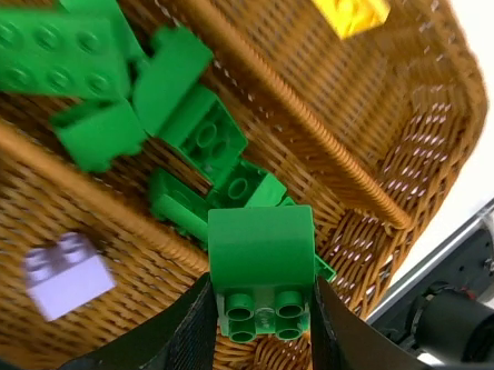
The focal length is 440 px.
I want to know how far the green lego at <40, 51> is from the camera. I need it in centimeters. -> 16.5 cm
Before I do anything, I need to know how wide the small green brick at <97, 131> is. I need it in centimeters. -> 3.1 cm
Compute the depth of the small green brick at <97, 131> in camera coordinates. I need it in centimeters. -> 17.8 cm
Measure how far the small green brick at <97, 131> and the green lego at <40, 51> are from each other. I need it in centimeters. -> 3.5 cm
